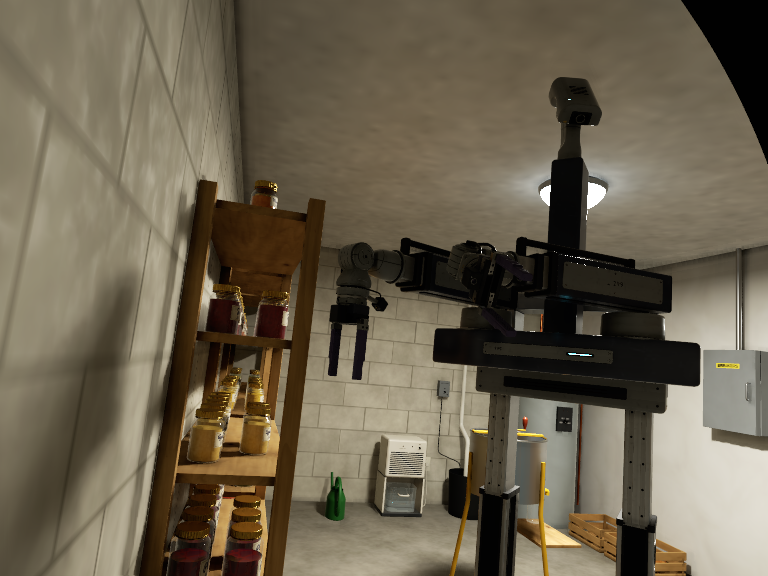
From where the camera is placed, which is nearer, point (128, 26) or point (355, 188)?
point (128, 26)

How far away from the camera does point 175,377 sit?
1.116m

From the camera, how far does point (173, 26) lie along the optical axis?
0.733 meters

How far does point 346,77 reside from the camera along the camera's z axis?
5.638ft

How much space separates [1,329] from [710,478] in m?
4.036

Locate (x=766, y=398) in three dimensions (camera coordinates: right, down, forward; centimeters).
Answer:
(227.5, 65.7, 299.9)

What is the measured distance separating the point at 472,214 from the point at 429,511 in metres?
2.612

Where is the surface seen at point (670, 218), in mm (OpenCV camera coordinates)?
(1614, -391, 2841)

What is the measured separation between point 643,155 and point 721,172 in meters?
0.397

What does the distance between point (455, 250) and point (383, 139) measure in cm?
133.7

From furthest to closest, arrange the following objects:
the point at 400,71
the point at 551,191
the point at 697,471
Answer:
the point at 697,471
the point at 400,71
the point at 551,191

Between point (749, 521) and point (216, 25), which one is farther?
point (749, 521)

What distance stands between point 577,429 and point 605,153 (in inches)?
131.37

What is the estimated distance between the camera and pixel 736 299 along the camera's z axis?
3.256m

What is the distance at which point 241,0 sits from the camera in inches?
54.53

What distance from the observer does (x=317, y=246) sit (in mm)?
1229

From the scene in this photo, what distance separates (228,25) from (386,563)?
2991 mm

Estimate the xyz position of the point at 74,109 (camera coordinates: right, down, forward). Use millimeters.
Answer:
(-259, -150, 423)

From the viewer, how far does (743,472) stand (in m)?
3.122

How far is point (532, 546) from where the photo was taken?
364.8cm

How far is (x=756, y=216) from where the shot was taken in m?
2.676

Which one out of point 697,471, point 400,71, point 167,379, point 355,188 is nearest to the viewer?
point 167,379

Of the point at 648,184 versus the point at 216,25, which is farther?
the point at 648,184
